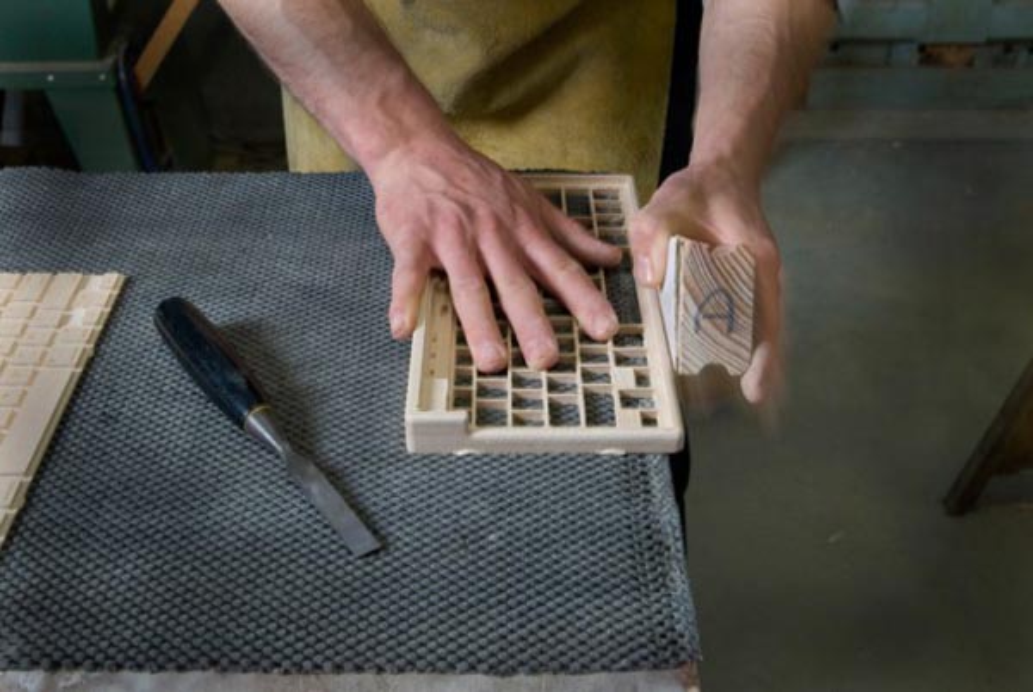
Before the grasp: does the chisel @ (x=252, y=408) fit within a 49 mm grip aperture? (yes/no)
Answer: Yes
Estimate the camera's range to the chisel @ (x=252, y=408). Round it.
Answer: 98 cm
